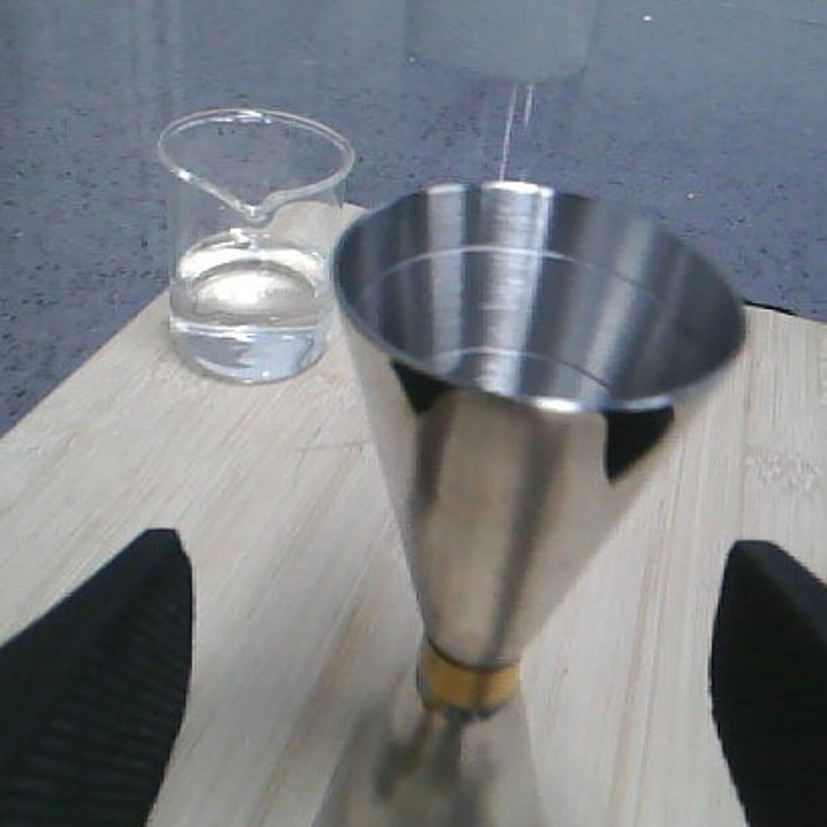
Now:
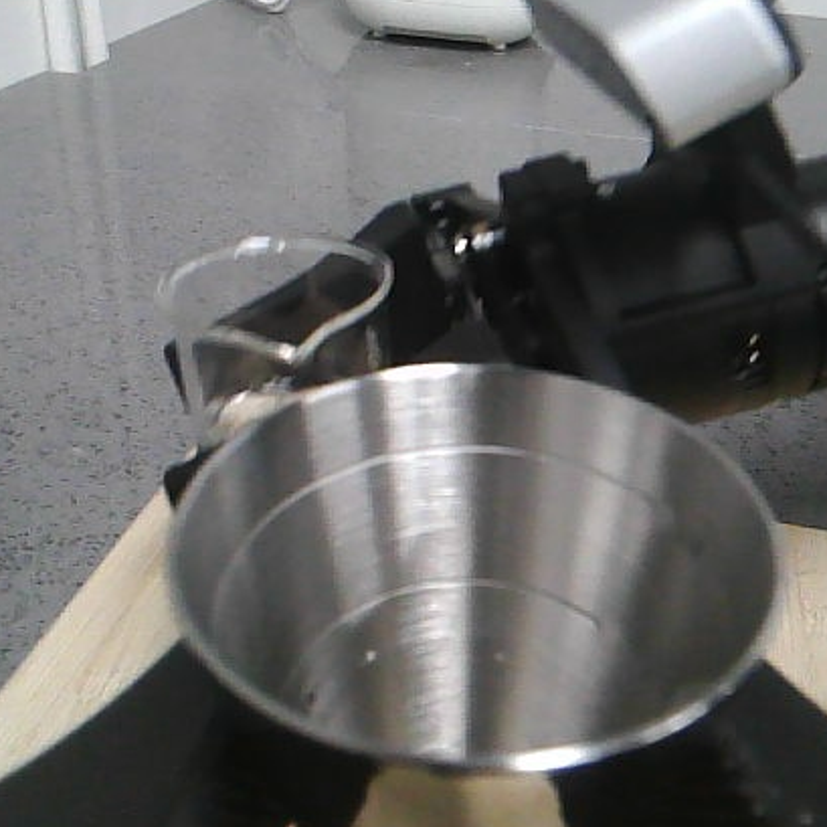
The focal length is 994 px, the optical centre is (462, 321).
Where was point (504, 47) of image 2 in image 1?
out of view
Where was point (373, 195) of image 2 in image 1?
[432, 23]
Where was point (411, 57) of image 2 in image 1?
out of view
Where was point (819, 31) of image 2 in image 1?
out of view
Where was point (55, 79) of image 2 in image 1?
out of view
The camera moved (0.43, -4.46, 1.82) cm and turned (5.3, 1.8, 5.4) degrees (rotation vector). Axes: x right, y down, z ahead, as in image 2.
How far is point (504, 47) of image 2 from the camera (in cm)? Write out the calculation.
Same point in image 1: out of view, so can't triangulate
Estimated depth ≈ 97.5 cm
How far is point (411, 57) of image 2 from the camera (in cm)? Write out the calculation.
Same point in image 1: out of view, so can't triangulate
Estimated depth ≈ 92.1 cm
